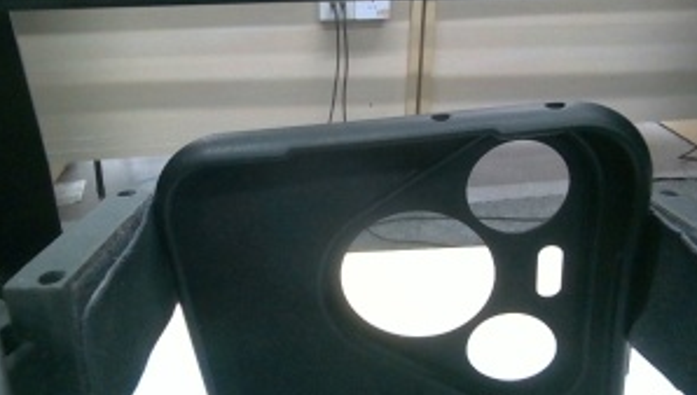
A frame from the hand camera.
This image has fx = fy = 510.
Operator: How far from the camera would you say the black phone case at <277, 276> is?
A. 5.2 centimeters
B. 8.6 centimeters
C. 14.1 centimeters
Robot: B.
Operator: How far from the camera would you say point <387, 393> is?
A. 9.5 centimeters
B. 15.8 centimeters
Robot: A.
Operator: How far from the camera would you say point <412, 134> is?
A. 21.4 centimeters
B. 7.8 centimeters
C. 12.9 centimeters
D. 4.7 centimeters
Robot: B.
